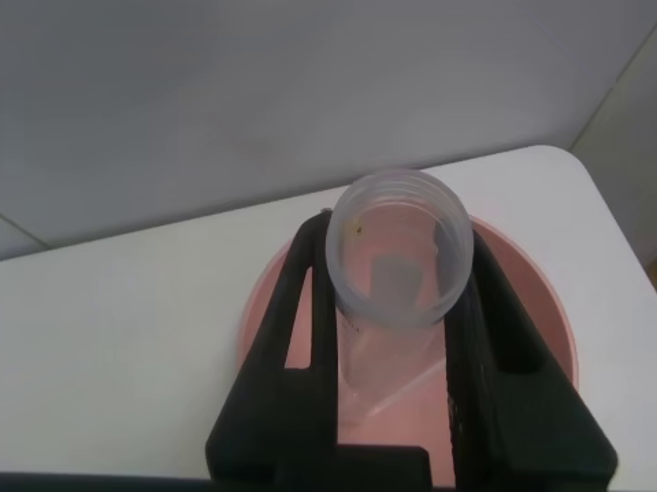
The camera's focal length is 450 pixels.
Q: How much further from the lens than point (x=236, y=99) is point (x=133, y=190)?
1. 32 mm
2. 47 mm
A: 2.
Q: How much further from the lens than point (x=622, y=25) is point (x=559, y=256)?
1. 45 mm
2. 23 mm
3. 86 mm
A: 1.
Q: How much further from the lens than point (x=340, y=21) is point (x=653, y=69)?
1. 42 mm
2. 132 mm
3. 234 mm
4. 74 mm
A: 4.
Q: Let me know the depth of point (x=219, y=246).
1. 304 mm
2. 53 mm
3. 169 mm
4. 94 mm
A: 1.
